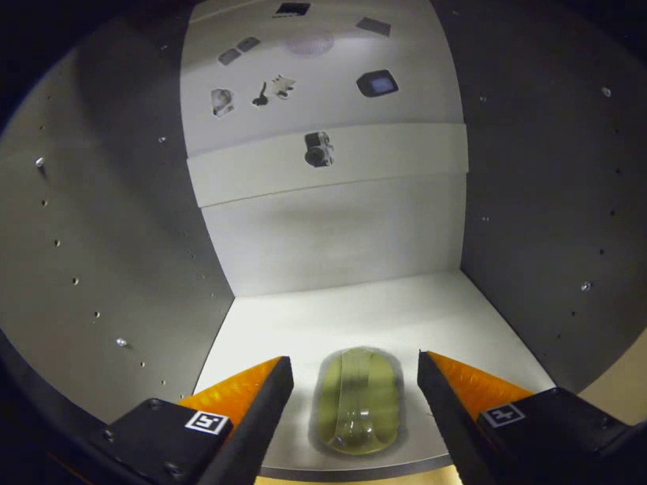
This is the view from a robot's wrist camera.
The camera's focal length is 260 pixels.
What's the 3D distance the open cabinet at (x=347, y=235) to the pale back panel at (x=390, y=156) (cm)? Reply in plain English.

Going straight from the open cabinet at (x=347, y=235) to the pale back panel at (x=390, y=156) covers 12 centimetres.

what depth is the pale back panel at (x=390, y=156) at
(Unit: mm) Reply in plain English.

Along the camera's viewing axis, the pale back panel at (x=390, y=156) is 271 millimetres out.

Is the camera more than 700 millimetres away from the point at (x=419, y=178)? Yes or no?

No.

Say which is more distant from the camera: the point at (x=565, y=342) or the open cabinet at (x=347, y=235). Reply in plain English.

Of the point at (x=565, y=342) and the open cabinet at (x=347, y=235), the more remote from the camera is the open cabinet at (x=347, y=235).

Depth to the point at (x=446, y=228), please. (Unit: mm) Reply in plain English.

The distance from the camera to the point at (x=446, y=228) is 311 millimetres.

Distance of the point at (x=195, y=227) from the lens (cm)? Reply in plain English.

Looking through the camera, the point at (x=195, y=227) is about 29 centimetres away.

